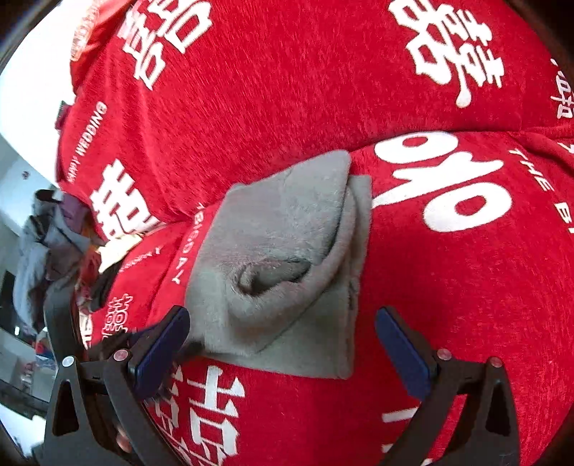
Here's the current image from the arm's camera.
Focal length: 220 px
* **the spot at (367, 326) vs the spot at (195, 233) nearer:** The spot at (367, 326).
* **lens-to-spot at (206, 170) distance:** 14.7 inches.
* **the spot at (335, 158) distance from lens:** 10.6 inches.
